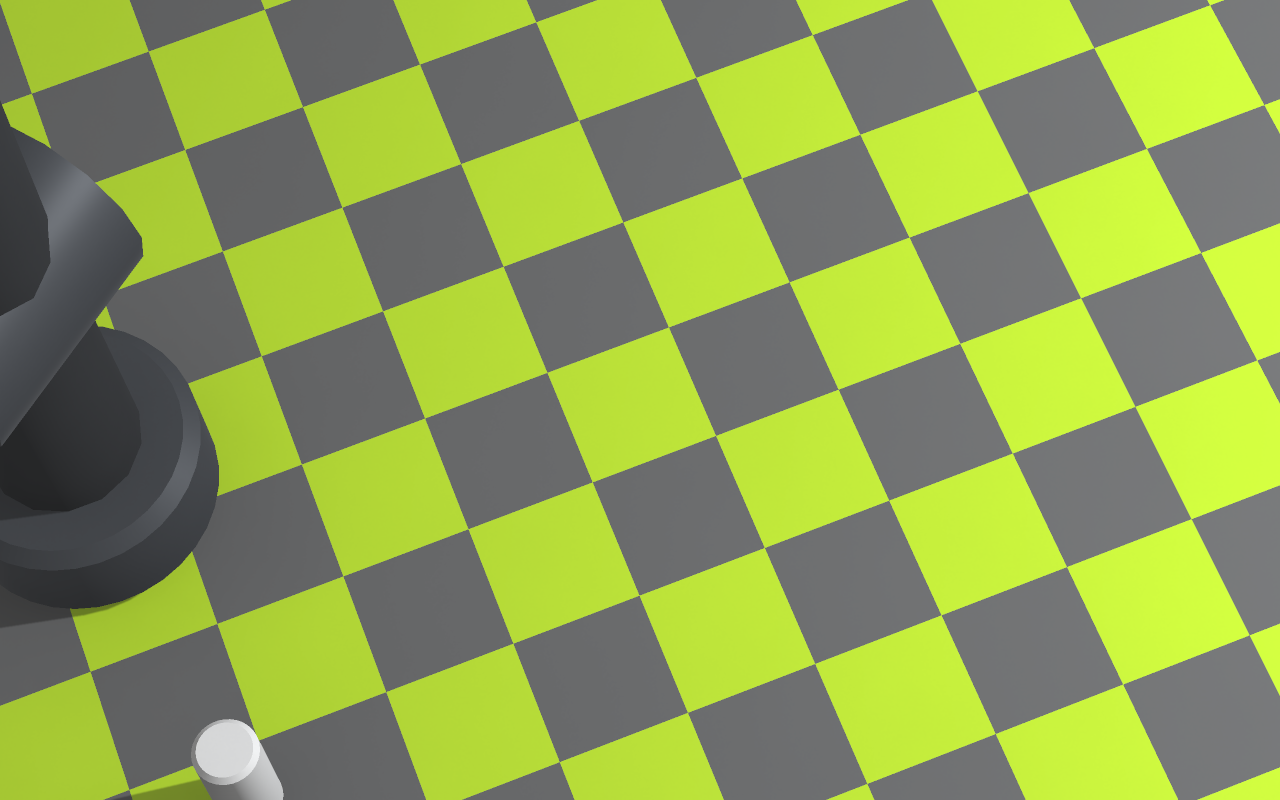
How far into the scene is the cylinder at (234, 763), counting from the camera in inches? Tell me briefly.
It's about 34.9 in away.
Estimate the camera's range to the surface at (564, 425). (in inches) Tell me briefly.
Depth: 38.0 in.
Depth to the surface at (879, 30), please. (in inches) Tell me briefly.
About 39.9 in from the camera.
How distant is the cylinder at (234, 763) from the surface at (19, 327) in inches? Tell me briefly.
It comes to 5.2 in.
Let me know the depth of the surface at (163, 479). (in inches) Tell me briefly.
It's roughly 36.5 in from the lens.
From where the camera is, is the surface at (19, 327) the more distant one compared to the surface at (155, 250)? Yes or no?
no
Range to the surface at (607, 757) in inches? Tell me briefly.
About 36.2 in.
